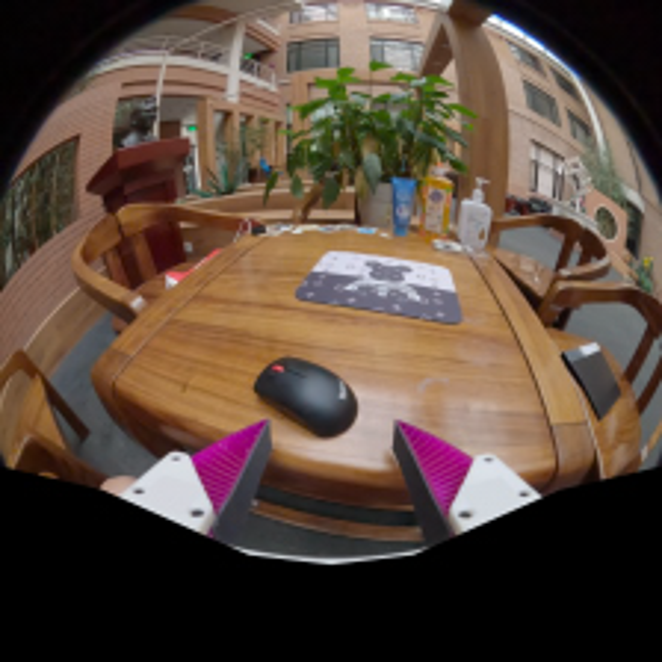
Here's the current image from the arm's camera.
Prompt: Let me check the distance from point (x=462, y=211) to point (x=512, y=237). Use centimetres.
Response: 363.7 centimetres.

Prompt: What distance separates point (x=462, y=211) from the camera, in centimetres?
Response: 58.0 centimetres.

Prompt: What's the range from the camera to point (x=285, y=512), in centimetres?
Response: 49.9 centimetres.

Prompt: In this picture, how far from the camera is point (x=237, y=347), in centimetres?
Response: 30.0 centimetres.

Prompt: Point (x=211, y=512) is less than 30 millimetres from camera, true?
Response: No.

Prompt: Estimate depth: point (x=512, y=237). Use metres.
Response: 3.048 metres.

